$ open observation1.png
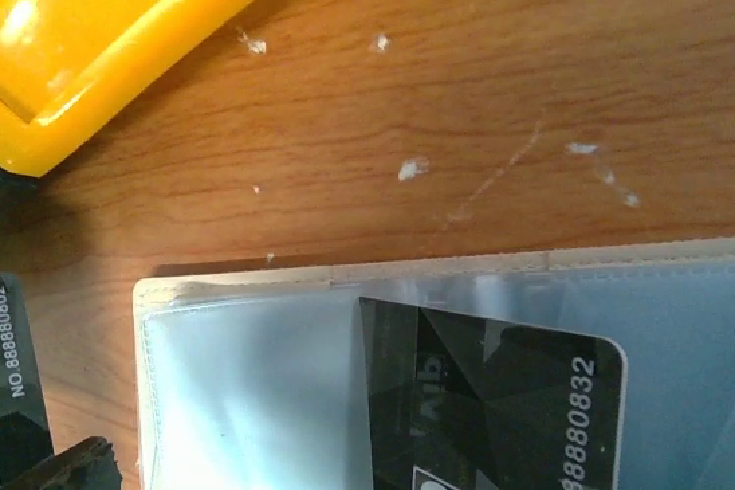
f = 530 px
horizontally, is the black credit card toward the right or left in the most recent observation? right
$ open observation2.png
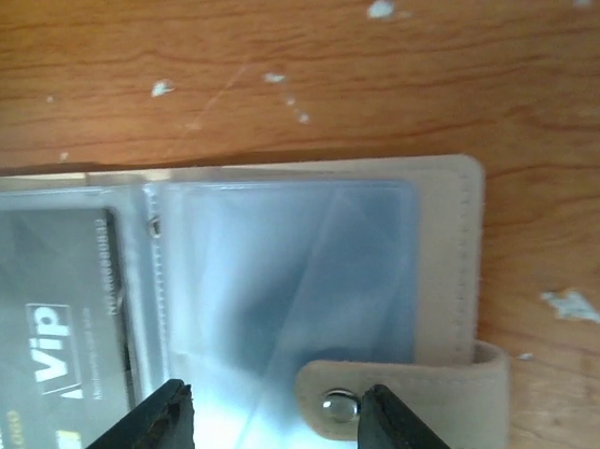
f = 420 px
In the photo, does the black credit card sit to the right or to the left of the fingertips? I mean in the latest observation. left
